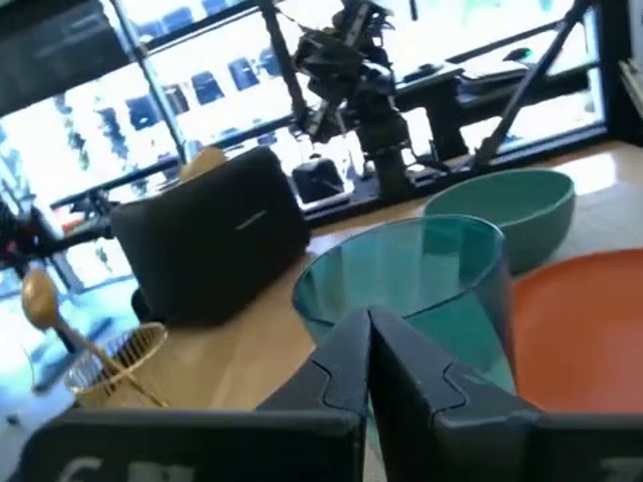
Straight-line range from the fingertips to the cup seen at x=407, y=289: 89 mm.
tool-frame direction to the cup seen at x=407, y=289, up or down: Down.
